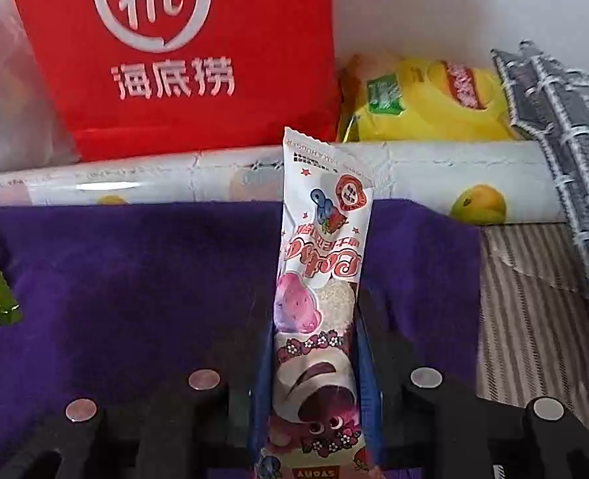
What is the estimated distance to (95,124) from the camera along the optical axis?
294 mm

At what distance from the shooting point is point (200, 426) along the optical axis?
7.2 centimetres

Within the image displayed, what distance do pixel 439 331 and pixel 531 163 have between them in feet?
0.46

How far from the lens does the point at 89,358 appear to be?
0.720 ft

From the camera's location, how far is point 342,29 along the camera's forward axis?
0.33 meters

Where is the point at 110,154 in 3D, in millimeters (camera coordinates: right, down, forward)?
(-155, -68, 311)

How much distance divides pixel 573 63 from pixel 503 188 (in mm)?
218

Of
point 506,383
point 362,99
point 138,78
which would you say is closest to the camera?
point 506,383

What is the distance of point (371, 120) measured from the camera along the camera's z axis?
27.9 centimetres

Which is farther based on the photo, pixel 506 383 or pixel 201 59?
pixel 201 59

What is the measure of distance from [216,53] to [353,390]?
0.716 feet

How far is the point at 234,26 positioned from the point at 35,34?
0.520ft

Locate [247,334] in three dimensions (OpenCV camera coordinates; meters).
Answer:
(-0.012, 0.024, 0.099)

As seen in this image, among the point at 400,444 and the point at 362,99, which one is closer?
the point at 400,444

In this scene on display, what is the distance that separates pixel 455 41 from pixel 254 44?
205mm

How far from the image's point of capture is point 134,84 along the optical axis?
26.1 cm

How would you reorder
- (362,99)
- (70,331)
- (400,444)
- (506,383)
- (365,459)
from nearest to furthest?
(400,444) < (365,459) < (506,383) < (70,331) < (362,99)

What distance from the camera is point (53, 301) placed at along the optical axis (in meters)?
0.25

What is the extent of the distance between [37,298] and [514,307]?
0.32 metres

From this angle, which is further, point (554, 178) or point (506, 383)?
point (554, 178)

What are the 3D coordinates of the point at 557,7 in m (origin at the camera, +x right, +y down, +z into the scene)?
(0.245, -0.210, 0.272)

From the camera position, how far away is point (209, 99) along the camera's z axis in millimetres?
265

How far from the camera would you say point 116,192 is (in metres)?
0.26
